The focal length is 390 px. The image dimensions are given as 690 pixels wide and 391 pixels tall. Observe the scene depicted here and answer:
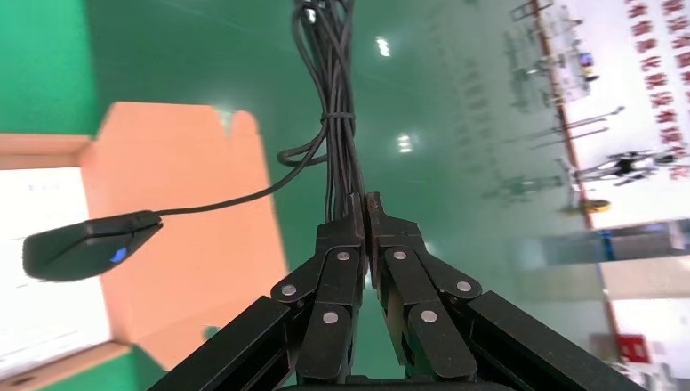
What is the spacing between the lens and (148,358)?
1.620 ft

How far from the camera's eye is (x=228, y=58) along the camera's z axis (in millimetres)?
735

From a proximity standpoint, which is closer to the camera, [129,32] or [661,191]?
[129,32]

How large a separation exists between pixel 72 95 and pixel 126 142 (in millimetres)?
99

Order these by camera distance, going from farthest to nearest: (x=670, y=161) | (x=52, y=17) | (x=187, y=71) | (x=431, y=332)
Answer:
(x=670, y=161)
(x=187, y=71)
(x=52, y=17)
(x=431, y=332)

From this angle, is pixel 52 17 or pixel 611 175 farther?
pixel 611 175

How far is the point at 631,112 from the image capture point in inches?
128.04

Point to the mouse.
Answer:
(90, 244)

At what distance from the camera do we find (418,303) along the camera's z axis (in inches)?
3.69

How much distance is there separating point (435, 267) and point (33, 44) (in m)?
0.585

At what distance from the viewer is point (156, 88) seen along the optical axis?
59.4 centimetres

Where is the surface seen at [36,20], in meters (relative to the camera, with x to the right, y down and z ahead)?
(-0.388, -0.219, 0.482)

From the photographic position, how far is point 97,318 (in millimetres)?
449

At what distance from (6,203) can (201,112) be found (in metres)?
0.268

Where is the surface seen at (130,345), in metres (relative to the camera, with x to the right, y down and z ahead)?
(-0.245, 0.171, 0.434)

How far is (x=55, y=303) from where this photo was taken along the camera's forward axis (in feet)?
1.385

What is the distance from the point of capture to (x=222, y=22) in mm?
742

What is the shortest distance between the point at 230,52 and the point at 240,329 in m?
0.746
